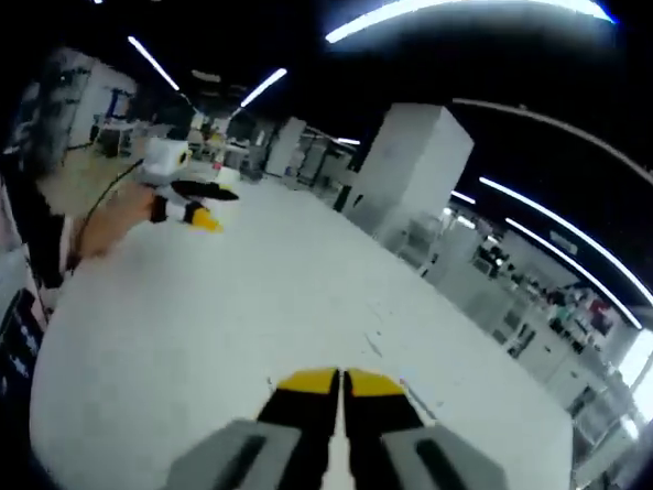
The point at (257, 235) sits 69.5 centimeters from the camera.
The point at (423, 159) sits 278.4 centimeters from the camera.
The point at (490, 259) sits 369.6 centimeters from the camera.
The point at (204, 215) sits 31.3 centimeters from the camera.
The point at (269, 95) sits 505.4 centimeters from the camera.
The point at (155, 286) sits 30.7 centimeters from the camera.
